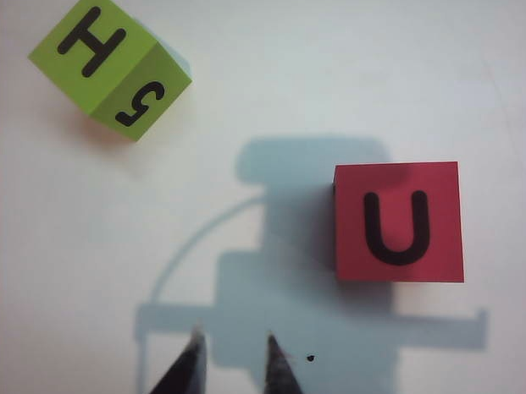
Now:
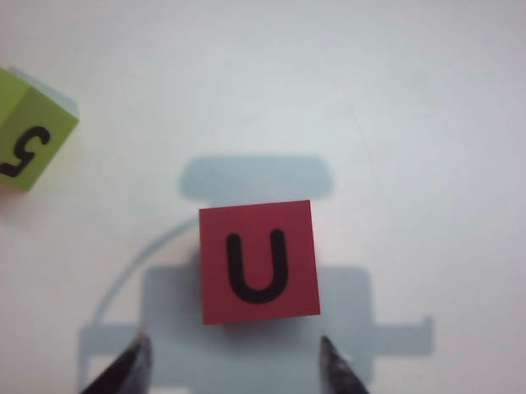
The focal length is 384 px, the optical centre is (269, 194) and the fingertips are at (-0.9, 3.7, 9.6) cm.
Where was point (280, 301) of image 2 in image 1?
[421, 264]
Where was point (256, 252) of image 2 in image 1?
[395, 213]
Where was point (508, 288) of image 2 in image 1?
out of view
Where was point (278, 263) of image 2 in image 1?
[418, 225]
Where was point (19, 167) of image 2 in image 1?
[134, 118]
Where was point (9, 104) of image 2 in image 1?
[135, 56]
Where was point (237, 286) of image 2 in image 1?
[374, 246]
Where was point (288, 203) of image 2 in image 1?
[433, 163]
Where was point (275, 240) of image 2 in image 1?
[417, 202]
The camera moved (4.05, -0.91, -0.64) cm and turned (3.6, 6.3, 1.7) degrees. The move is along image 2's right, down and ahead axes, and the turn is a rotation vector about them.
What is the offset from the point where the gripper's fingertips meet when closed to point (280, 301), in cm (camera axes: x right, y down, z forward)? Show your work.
Match in image 1: (421, 264)
Lens distortion: small
Without the rotation = (421, 264) rotated by (-3.6, -6.3, -1.7) degrees = (378, 282)
Shift in x = 378 - 280 = 98 px
Pixels from centre = 378 - 269 = 109 px
Depth = (focal length × move right - pixels from centre × move ahead) / shift = (384 × 4.05 - 109 × (-0.64)) / 98 = (1555.2 - (-69.76)) / 98 = 1624.96 / 98 = 16.6 cm
Right of the camera = (x - centre x) × depth / focal length = (280 - 269) × 16.6 / 384 = 0.5 cm
Down from the camera = (y - centre y) × depth / focal length = (301 - 194) × 16.6 / 384 = 4.6 cm
Offset = (right, down, depth) - fingertips = (0.5, 4.6, 16.6) - (-0.9, 3.7, 9.6) = (1.4, 0.9, 7.0) cm
Between the fingers? no
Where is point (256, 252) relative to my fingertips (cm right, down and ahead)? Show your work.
Match in image 1: (395, 213)
Lens distortion: small
Without the rotation = (395, 213) rotated by (-3.6, -6.3, -1.7) degrees = (351, 233)
Shift in x = 351 - 256 = 95 px
Pixels from centre = 351 - 269 = 82 px
Depth = (focal length × move right - pixels from centre × move ahead) / shift = (384 × 4.05 - 82 × (-0.64)) / 95 = (1555.2 - (-52.48)) / 95 = 1607.68 / 95 = 16.9 cm
Right of the camera = (x - centre x) × depth / focal length = (256 - 269) × 16.9 / 384 = -0.6 cm
Down from the camera = (y - centre y) × depth / focal length = (252 - 194) × 16.9 / 384 = 2.6 cm
Offset = (right, down, depth) - fingertips = (-0.6, 2.6, 16.9) - (-0.9, 3.7, 9.6) = (0.3, -1.1, 7.3) cm
Between the fingers? no
